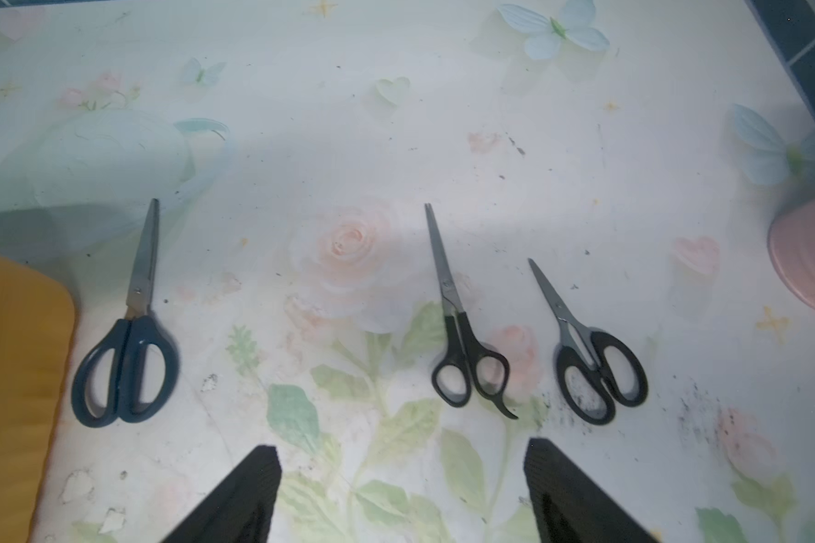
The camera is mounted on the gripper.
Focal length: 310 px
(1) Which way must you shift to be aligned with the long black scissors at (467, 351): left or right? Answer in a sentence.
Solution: For the long black scissors at (467, 351), it's right.
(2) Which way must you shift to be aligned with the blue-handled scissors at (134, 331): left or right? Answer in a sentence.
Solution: For the blue-handled scissors at (134, 331), it's left.
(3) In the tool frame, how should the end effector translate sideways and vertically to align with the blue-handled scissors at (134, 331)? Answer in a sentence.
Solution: Move 19.5 centimeters left and 5.1 centimeters down.
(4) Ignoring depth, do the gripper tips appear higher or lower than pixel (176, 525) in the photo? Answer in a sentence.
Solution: The gripper tips are higher in the photo.
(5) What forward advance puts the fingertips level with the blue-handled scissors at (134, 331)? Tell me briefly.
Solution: Roughly 12.5 centimeters.
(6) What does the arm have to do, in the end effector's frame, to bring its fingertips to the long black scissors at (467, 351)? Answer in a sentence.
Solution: Shift 5.4 centimeters right, 5.9 centimeters down and 11.7 centimeters forward.
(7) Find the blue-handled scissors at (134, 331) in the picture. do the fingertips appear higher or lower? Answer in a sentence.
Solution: The fingertips are lower in the picture.
